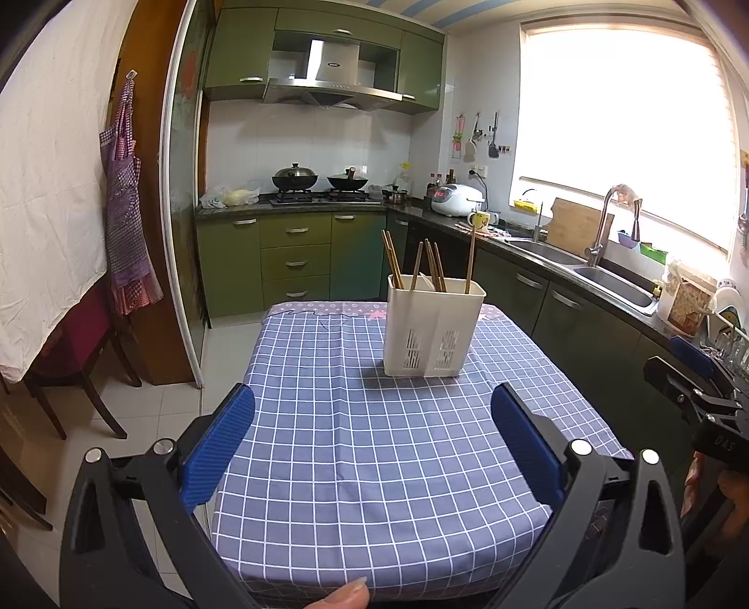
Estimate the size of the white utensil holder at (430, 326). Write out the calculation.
True size ≈ 13.9 cm
Edge pixels: (385, 324), (474, 330)
Size in the image = √((474 - 385)² + (330 - 324)²) = 89 px
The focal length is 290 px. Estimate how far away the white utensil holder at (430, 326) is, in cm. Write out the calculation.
Depth = focal length · true size / size in the image = 290 · 13.9 / 89 = 45.3 cm
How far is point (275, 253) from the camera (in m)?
1.740
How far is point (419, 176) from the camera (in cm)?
224.3
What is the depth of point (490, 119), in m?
1.556
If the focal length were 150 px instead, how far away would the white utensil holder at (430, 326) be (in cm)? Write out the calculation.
Depth = focal length · true size / size in the image = 150 · 13.9 / 89 = 23.4 cm
